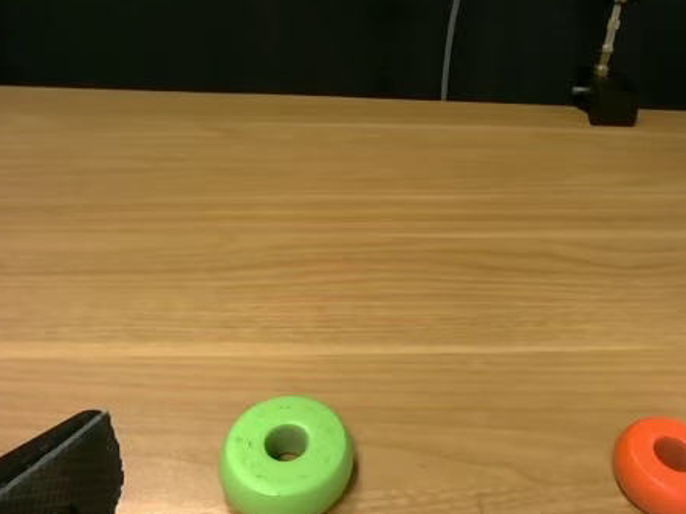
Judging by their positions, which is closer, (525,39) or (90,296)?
(90,296)

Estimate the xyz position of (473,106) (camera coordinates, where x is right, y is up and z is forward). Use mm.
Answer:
(130, 151, 588)

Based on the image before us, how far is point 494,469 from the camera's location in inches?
10.08

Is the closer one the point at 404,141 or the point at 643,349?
the point at 643,349

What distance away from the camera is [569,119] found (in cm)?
57.3

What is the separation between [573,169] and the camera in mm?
485

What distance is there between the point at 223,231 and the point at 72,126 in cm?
21.5

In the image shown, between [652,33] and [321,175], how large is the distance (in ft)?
1.518

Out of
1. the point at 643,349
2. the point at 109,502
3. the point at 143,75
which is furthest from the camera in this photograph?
the point at 143,75

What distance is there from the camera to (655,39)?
65.8 centimetres

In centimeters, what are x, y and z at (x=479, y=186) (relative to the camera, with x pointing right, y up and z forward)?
(10.5, 5.4, 45.8)

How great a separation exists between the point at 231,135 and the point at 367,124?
12.1 centimetres

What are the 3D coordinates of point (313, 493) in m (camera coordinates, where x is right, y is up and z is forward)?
(-0.010, -0.087, 0.229)

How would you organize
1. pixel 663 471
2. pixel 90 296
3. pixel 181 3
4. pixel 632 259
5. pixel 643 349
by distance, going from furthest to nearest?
pixel 181 3, pixel 632 259, pixel 90 296, pixel 643 349, pixel 663 471

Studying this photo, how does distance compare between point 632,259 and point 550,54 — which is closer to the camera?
point 632,259

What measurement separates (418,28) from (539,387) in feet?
1.583

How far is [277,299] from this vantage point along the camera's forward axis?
0.345 meters

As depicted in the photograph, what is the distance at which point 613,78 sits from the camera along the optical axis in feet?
1.893

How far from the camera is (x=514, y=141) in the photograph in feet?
1.729

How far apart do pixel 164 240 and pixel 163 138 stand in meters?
0.149

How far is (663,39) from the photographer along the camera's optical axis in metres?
0.658

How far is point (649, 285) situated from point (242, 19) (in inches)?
19.71

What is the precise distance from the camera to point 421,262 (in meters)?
0.376
